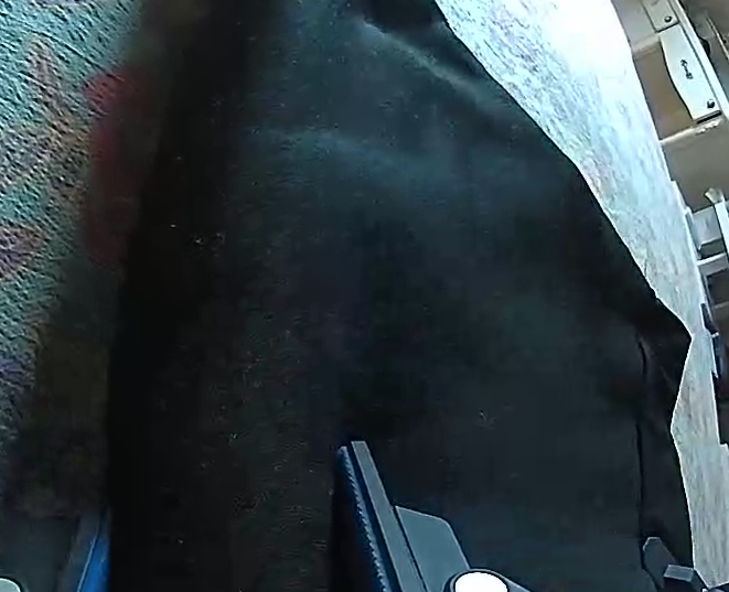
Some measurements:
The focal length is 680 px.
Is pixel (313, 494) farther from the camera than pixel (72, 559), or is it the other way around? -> pixel (313, 494)
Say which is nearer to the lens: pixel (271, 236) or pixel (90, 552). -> pixel (90, 552)
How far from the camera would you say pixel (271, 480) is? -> 100 millimeters
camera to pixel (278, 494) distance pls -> 100 millimeters
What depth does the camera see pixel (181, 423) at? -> 100 millimeters
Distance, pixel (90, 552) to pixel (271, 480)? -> 30 millimeters
